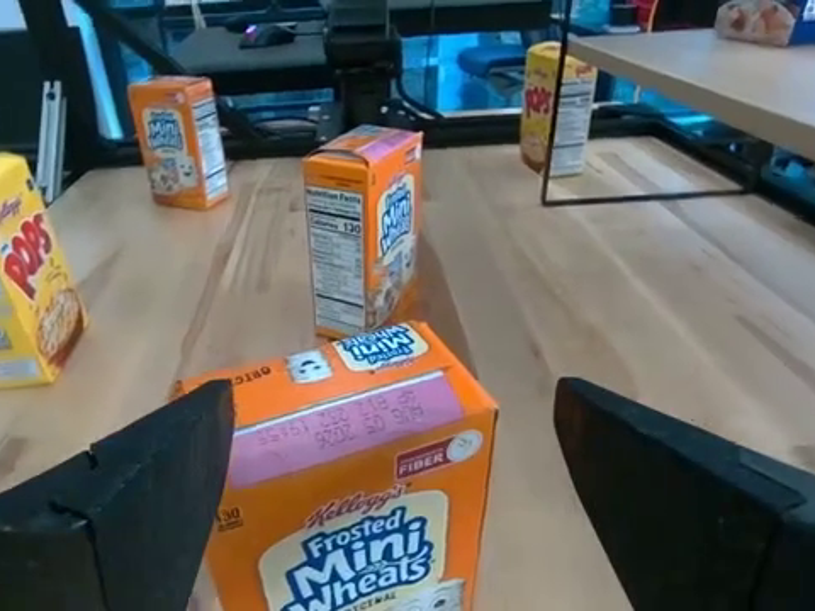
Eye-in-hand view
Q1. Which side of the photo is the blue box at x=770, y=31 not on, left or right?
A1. left

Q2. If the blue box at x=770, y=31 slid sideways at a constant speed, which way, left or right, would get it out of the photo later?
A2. left

